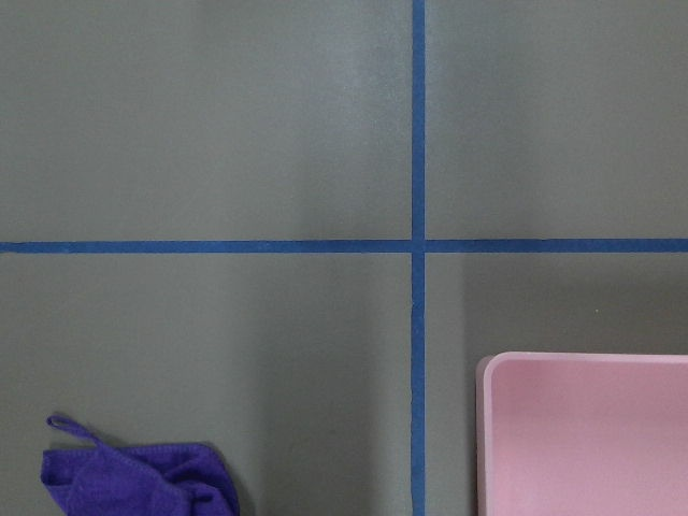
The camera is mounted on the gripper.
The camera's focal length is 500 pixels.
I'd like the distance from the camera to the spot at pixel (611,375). 34 centimeters
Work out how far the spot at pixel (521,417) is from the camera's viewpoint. 35 centimeters
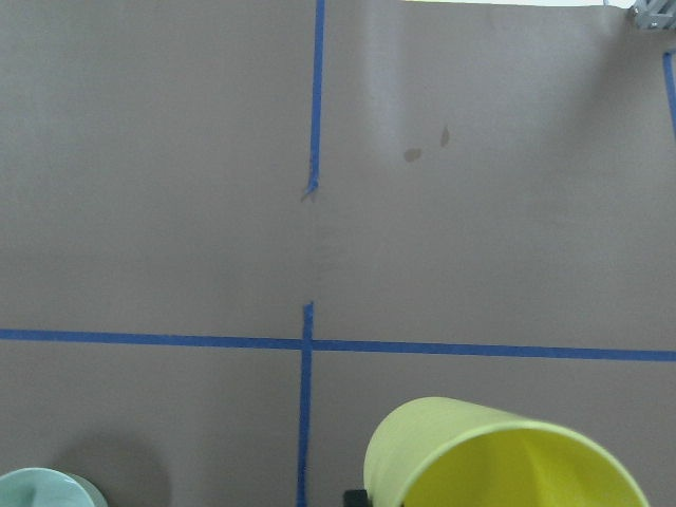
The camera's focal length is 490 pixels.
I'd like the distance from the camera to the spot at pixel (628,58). 55 centimeters
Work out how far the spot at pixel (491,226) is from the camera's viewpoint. 50 centimeters
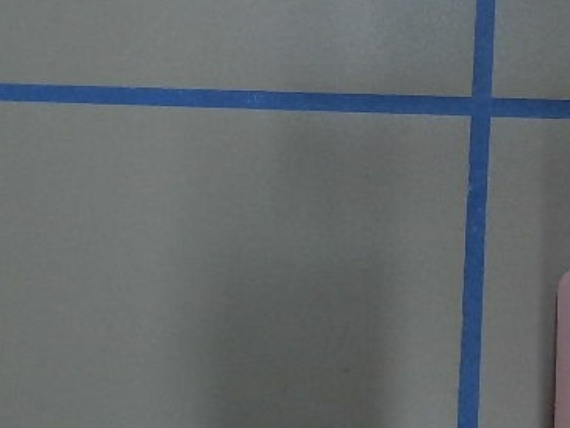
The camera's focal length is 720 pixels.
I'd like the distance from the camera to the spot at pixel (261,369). 38 centimeters
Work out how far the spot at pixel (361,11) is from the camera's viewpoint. 38 centimeters
